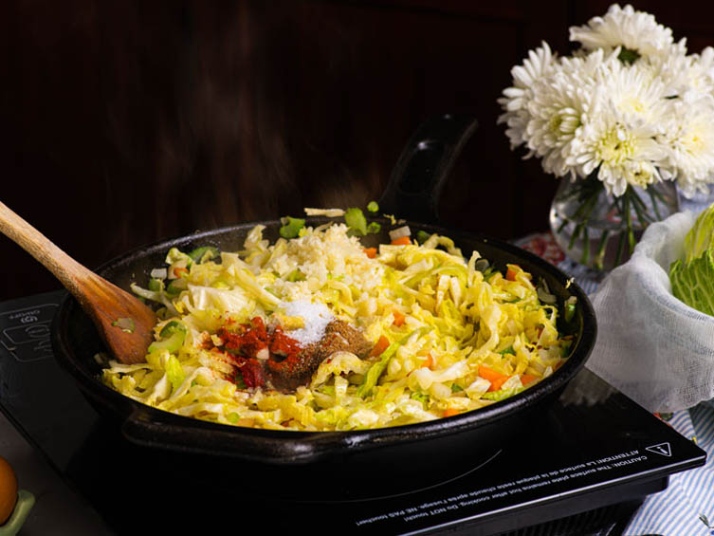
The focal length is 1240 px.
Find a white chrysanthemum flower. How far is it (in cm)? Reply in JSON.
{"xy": [523, 93], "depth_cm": 90.2}
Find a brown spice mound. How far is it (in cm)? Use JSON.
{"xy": [317, 355], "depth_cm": 67.4}
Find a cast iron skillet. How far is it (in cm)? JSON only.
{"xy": [334, 445], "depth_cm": 57.7}
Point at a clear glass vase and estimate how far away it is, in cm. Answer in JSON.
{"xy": [606, 219], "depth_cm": 92.1}
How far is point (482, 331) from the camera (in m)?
0.727
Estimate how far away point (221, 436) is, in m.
0.572
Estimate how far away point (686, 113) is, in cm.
86.0
